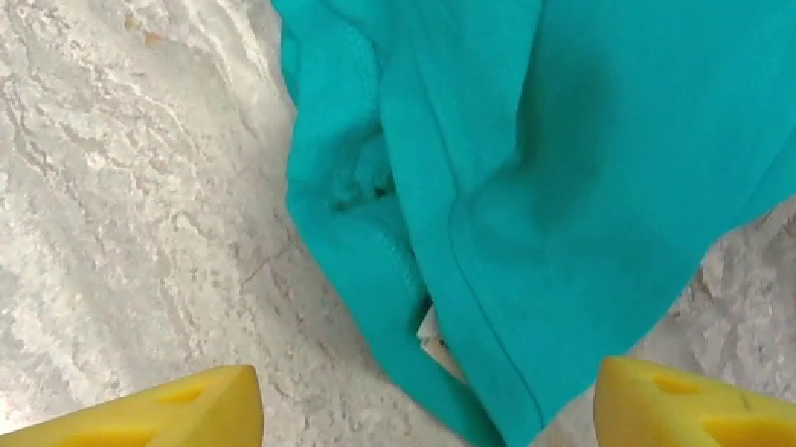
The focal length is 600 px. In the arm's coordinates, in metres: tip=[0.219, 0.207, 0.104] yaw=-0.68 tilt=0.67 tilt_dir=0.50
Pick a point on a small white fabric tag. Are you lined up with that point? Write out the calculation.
Small white fabric tag: at (429, 333)
Where the gripper would land if it went straight down: (343, 335)
Gap right in the picture ≈ 0.026 m
Gap up in the picture ≈ -0.001 m
Picture right, in the arm's axes = (cos(yaw), sin(yaw)) = (cos(-0.68), sin(-0.68)) = (0.778, -0.629)
Picture up, in the arm's axes = (-sin(yaw), cos(yaw)) = (0.629, 0.778)
Move = gap right × picture right + gap up × picture up = 0.026 × (0.778, -0.629) + (-0.001) × (0.629, 0.778) = (0.020, -0.017) m
Goal = tip + move = (0.219, 0.207) + (0.020, -0.017) = (0.239, 0.190) m
Length of the move = √(0.020² + (-0.017)²) = 0.026 m
Lined up (within 0.02 m)? 0.026 ≥ 0.02, so no
